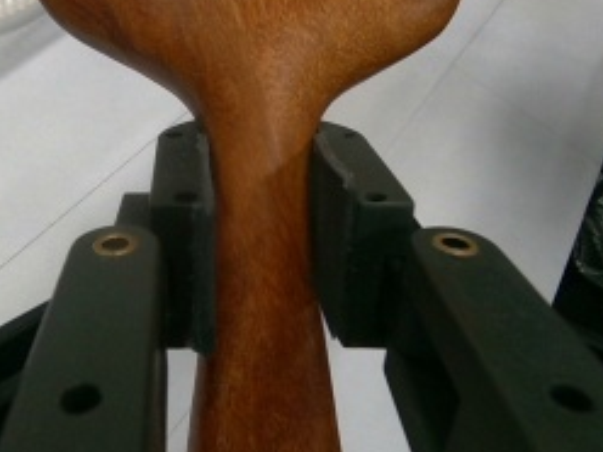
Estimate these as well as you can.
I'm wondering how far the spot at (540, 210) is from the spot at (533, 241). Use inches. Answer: Just about 1.0 inches.
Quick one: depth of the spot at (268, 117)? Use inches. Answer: Roughly 3.7 inches from the viewpoint.
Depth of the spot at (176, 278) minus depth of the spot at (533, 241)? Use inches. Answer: That's about -8.7 inches.
